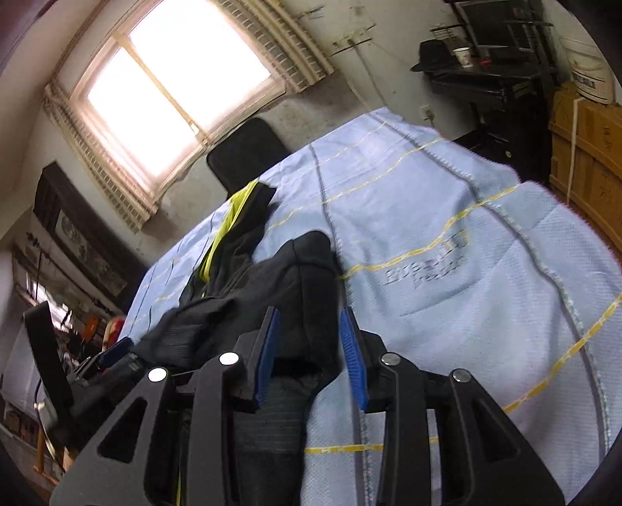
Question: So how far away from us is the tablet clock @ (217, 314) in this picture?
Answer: I'd need a view that shows the tablet clock, and this one doesn't.

Question: How far into the scene is pixel (448, 178), counting from the camera?
Answer: The range from the camera to pixel (448, 178) is 8.6 inches.

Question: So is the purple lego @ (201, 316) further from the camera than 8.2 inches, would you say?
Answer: I can't tell, because I don't see any purple lego.

Question: How far away does pixel (491, 193) sit from the point where this was shot?
Answer: The camera is separated from pixel (491, 193) by 6.6 inches.

Question: Find the bedspread and give the pixel.
Answer: (467, 272)

